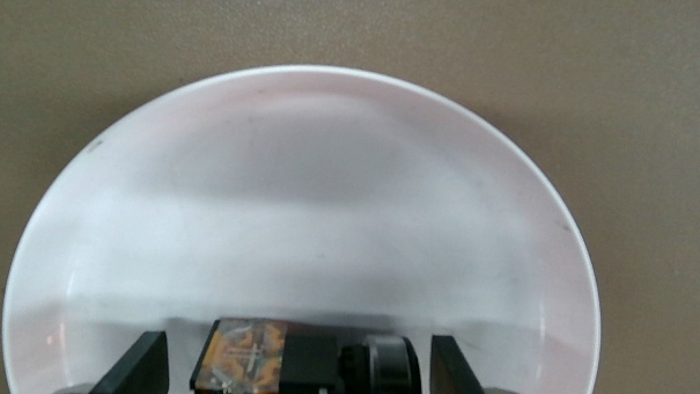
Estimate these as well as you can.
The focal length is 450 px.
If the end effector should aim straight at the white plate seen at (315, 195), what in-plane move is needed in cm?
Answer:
0.5 right, 5.7 up
